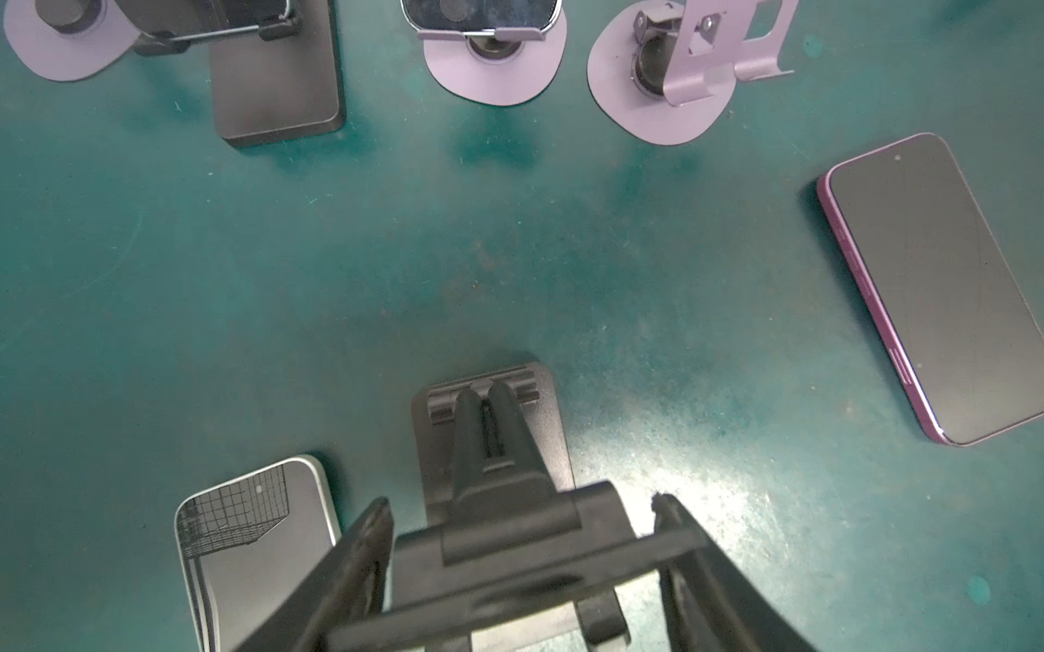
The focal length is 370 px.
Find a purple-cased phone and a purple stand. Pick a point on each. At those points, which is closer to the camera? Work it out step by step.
Purple-cased phone: at (926, 243), depth ≈ 19.3 cm
Purple stand: at (505, 82), depth ≈ 21.4 cm
Comparison: 19.3 < 21.4
Answer: purple-cased phone
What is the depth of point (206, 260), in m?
0.20
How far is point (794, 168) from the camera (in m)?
0.21
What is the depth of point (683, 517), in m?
0.08
